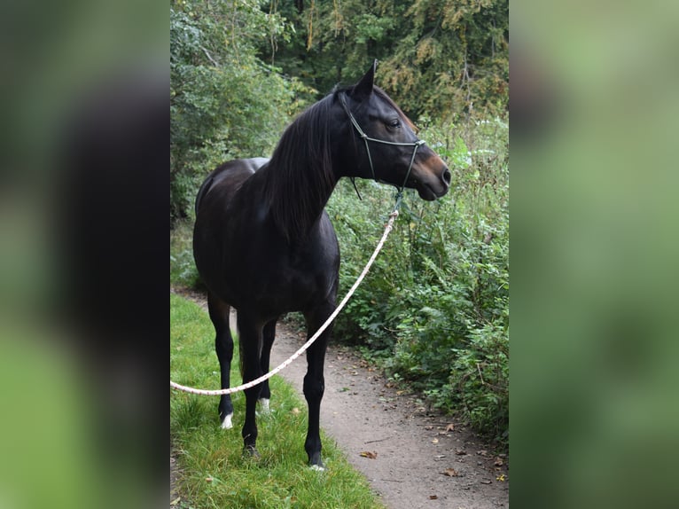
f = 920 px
Checking: how far is the lead rope seen at (317,332) from the dark bay horse seen at (296,232) (feet)? Tell me briefly.
~1.6 ft
